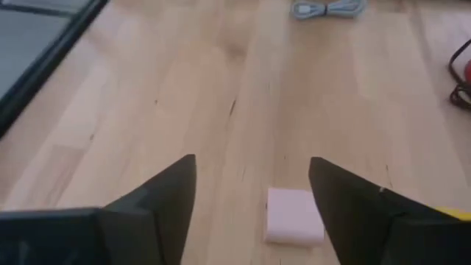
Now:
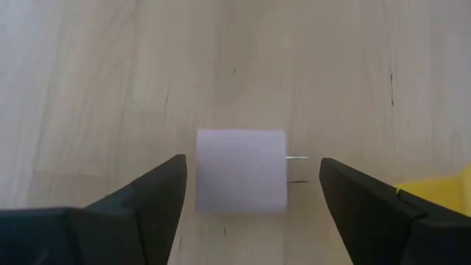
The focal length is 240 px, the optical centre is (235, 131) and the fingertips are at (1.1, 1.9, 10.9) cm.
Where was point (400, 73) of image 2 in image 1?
[393, 166]
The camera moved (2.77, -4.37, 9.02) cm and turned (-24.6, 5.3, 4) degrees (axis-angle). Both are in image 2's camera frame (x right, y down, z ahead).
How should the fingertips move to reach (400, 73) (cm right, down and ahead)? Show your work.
Same point in image 1: (393, 166)
Lens distortion: small
With the camera's turn undone = (393, 166) rotated by (24.6, -5.3, -4) degrees = (367, 51)
Shift in x = 367 − 400 = -33 px
Pixels from centre = 367 − 235 = 132 px
Depth = (focal length × move right − pixels from centre × move ahead) ÷ shift = (240 × 2.77 − 132 × 9.02) ÷ (-33) = (664.8 − 1190.64) ÷ (-33) = -525.84 ÷ (-33) = 15.9 cm
Right of the camera ≈ 11.1 cm
Down from the camera ≈ -3.9 cm
Offset = (right, down, depth) − fingertips = (11.1, -3.9, 15.9) − (1.1, 1.9, 10.9) = (10.0, -5.8, 5.0) cm
Would closing now pinch that exact spot? no
